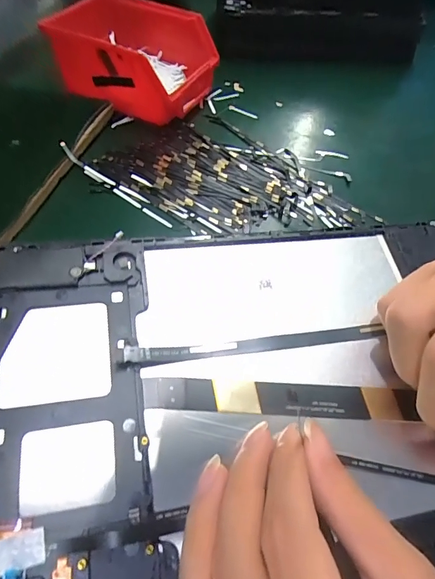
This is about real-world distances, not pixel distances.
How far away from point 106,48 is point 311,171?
8.40 inches

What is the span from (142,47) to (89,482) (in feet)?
1.465

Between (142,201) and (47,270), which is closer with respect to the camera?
(47,270)

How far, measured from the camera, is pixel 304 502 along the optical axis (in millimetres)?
125

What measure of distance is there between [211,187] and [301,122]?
0.146m

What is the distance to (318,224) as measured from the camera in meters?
0.341

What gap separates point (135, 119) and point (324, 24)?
0.248 metres

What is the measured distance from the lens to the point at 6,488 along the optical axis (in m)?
0.138

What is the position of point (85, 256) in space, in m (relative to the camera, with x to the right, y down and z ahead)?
(-0.061, -0.015, 0.188)

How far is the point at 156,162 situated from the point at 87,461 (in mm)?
284

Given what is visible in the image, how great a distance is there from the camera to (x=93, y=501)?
0.459 ft

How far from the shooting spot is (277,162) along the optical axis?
1.261 ft

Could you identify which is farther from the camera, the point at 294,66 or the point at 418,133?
the point at 294,66

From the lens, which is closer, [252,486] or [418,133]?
[252,486]

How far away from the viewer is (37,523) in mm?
134

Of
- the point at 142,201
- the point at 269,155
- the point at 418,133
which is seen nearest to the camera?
the point at 142,201

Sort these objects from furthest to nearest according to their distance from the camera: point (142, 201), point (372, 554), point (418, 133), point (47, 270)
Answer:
point (418, 133) → point (142, 201) → point (47, 270) → point (372, 554)

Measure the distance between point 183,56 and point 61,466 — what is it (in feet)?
1.392

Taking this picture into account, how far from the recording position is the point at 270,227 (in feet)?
1.107

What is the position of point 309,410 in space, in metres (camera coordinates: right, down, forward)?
(0.038, 0.051, 0.168)

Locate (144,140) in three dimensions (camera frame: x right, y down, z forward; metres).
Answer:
(-0.071, -0.145, 0.390)

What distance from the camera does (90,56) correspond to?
0.373 m

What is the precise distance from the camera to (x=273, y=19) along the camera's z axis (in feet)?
1.489
